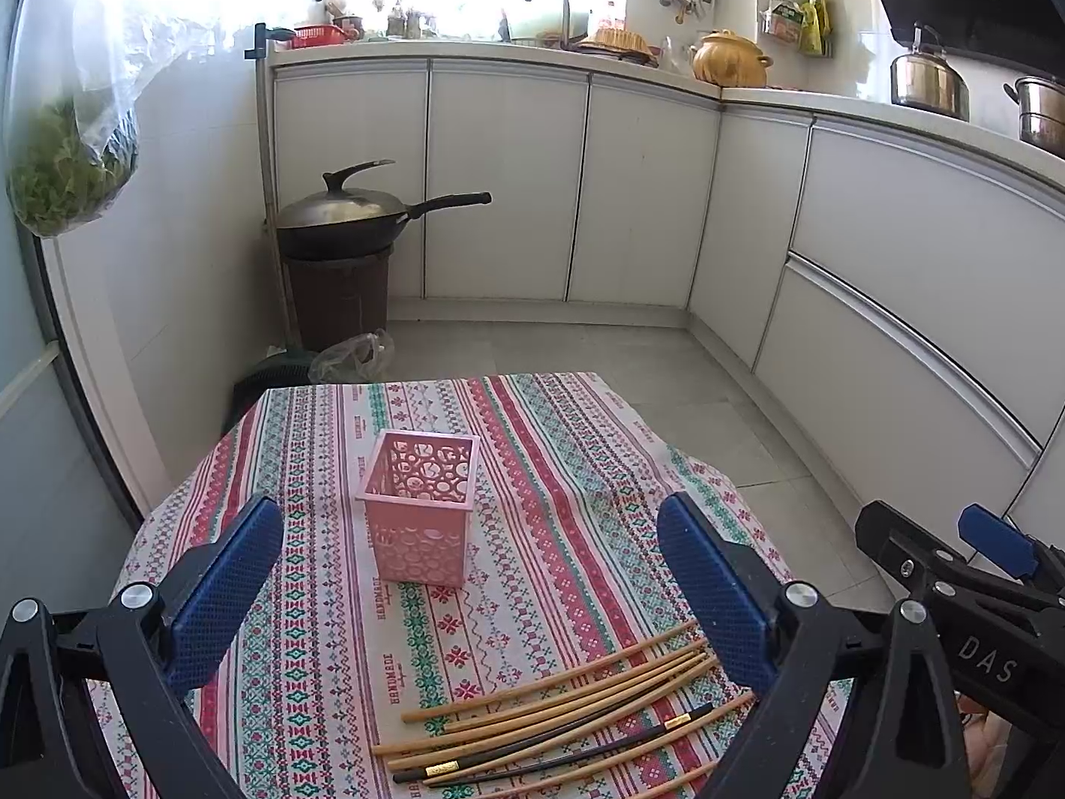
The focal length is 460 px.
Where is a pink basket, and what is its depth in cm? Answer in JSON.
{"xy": [420, 482], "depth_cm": 37.2}
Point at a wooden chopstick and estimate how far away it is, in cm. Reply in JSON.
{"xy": [586, 668], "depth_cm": 27.4}
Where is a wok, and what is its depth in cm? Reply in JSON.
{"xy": [337, 224], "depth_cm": 83.9}
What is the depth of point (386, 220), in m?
0.89
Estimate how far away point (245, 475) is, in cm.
43.1
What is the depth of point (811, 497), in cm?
75.7
